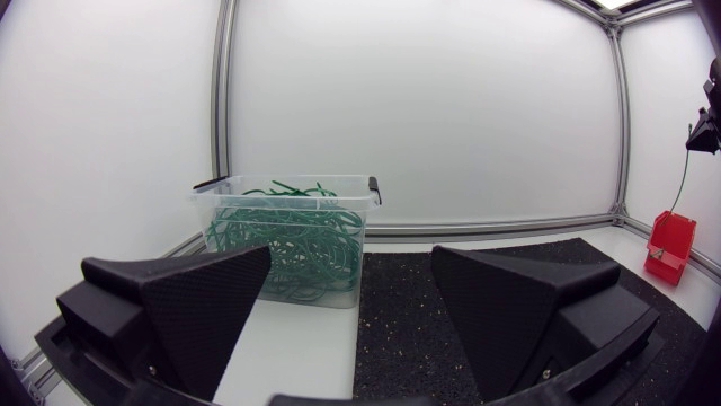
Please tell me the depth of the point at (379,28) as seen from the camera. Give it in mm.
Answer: 552 mm
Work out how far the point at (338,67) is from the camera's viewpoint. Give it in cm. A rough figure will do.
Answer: 58 cm
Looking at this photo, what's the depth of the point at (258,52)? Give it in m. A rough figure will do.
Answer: 0.58 m
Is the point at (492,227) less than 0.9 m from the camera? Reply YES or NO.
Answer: YES
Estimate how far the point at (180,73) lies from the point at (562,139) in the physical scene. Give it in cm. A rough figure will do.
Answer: 102 cm
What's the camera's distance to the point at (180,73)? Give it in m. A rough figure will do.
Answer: 0.43 m
